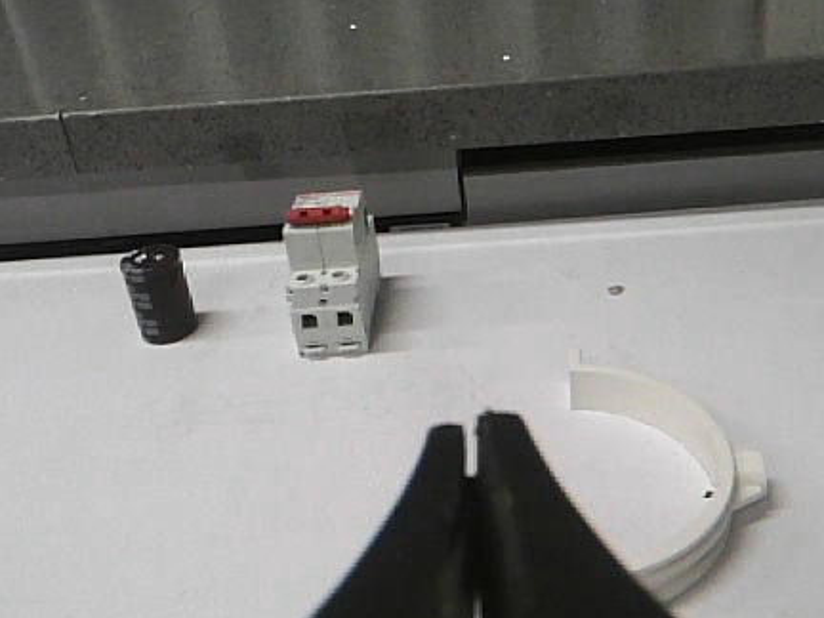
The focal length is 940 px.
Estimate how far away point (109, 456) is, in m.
0.425
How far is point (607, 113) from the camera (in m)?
0.546
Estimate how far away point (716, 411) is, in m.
0.413
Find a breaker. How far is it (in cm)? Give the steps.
Location: (330, 227)
Edge pixels: (327, 194), (337, 354)
Size in the image = √((337 − 327)² + (354 − 194)²) = 160 px
Actual size ≈ 8.2 cm
Depth = focal length × actual size / size in the image = 940 × 8.2 / 160 = 48.2 cm
